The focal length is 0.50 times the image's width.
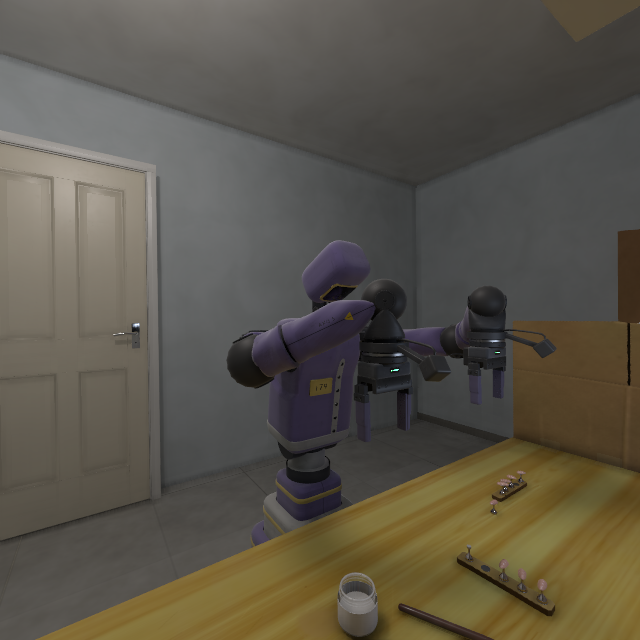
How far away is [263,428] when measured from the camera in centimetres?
257.2

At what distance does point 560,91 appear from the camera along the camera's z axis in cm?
208.3

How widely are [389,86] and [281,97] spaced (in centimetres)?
67.2

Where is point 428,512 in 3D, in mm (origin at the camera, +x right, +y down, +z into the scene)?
(199, 354, 611)

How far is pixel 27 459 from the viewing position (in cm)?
171.7

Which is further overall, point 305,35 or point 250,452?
point 250,452

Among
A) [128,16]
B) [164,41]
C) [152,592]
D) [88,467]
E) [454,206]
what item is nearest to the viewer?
[152,592]

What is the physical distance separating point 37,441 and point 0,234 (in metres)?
1.074

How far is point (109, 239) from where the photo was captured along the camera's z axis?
192.0 centimetres

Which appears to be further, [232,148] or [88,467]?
[232,148]

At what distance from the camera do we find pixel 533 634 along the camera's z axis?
0.375 metres

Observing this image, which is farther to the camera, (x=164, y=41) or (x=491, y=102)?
(x=491, y=102)

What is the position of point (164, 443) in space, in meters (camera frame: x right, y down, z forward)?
(-1.019, 0.809, 2.176)

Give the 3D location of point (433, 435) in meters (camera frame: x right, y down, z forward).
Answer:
(1.048, 1.067, 3.070)

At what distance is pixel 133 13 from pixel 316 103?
105.5 centimetres

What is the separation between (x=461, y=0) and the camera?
1.474 m

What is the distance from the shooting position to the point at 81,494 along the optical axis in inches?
72.51

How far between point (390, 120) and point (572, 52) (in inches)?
40.69

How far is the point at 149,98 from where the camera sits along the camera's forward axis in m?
2.102

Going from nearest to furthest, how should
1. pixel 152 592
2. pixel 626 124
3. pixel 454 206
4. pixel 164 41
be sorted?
1. pixel 152 592
2. pixel 164 41
3. pixel 626 124
4. pixel 454 206

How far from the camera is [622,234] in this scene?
151.7 cm

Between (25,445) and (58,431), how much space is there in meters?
0.143

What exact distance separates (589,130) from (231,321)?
9.387 feet
